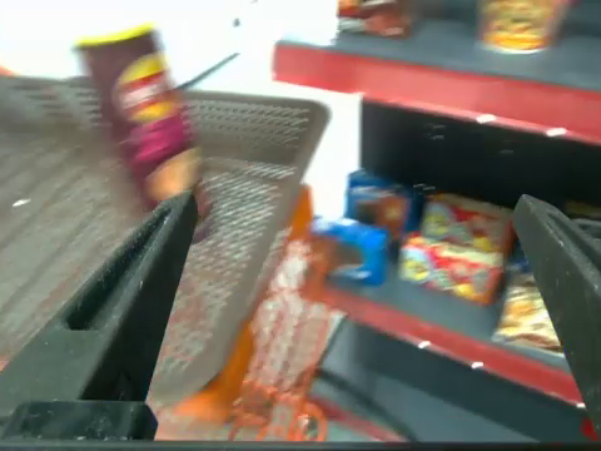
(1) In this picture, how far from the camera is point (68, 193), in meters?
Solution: 0.476 meters
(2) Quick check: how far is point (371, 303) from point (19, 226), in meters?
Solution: 0.512 meters
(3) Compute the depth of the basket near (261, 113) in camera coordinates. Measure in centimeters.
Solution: 45.5 centimeters
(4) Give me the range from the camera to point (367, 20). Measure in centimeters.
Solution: 42.8 centimeters
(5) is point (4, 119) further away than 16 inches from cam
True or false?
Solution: true
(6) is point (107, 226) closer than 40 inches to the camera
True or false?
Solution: true
